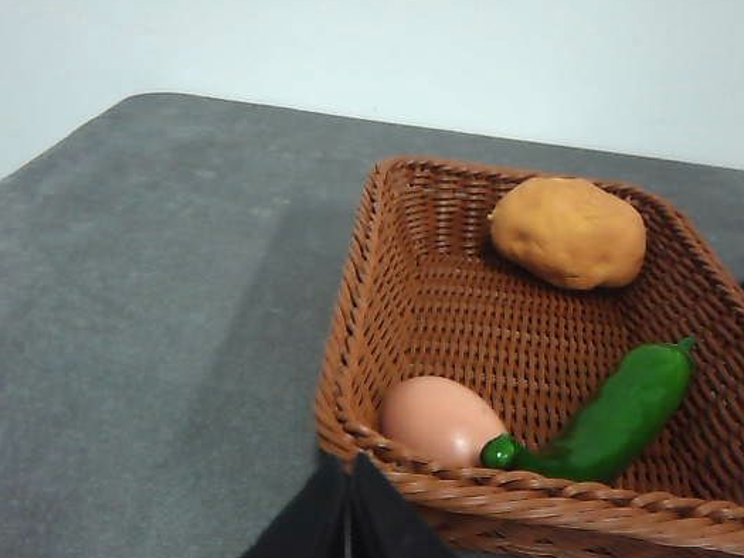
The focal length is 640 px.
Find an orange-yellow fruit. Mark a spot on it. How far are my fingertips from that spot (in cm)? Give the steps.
Where the fingertips would meet: pixel (353, 473), depth ~ 12.3 cm
Orange-yellow fruit: pixel (567, 232), depth ~ 36.7 cm
Ahead = object depth - fingertip depth = 36.7 - 12.3 = 24.4 cm
Right of the fingertips ~ 12.4 cm
Down from the fingertips ~ -7.9 cm
Total distance = sqrt(ahead**2 + right**2 + down**2) = sqrt(24.4**2 + 12.4**2 + (-7.9)**2) = 28.5 cm
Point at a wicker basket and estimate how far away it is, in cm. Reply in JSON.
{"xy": [408, 276], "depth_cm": 38.7}
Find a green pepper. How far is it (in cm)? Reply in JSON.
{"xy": [614, 417], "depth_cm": 26.6}
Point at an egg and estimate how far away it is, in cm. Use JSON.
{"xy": [440, 419], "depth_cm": 24.1}
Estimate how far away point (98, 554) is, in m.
0.230
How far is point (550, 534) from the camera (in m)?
0.230
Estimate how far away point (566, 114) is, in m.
0.691
